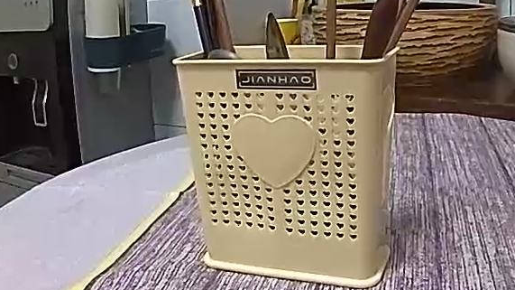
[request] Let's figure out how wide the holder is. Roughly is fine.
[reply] 5in.
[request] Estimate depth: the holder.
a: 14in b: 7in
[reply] a
